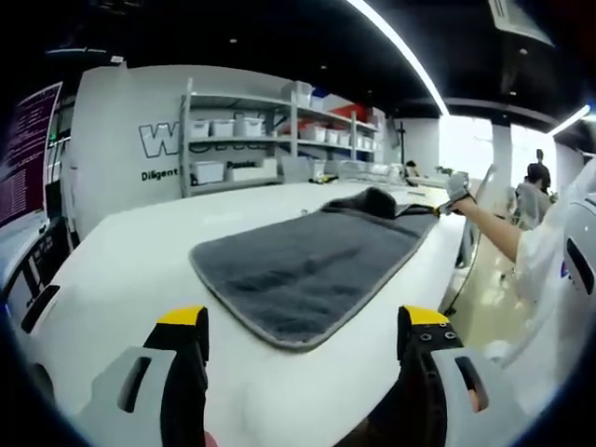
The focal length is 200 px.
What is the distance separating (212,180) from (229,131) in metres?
0.655

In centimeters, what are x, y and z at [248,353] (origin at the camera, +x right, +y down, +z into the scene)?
(-5.0, 12.2, 15.0)

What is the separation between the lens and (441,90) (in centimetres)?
322.7

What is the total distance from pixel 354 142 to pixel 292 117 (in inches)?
60.22

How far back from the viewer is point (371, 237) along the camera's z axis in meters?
0.403

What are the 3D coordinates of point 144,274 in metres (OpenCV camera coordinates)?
(-0.274, 0.090, 0.254)

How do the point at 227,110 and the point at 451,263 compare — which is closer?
the point at 451,263

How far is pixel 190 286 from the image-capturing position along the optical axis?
24.4 cm

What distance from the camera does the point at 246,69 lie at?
2461 millimetres

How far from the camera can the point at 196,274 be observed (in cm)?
27.6

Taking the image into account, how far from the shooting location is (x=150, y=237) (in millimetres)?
420

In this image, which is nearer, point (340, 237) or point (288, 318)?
point (288, 318)

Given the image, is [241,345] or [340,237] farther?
[340,237]

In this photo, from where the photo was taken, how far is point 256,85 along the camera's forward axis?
2.677 meters

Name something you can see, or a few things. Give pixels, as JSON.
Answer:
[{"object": "white table", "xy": [121, 251]}]

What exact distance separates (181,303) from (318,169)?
323.0 cm

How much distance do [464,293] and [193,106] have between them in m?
3.759

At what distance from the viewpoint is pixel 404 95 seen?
3945 mm
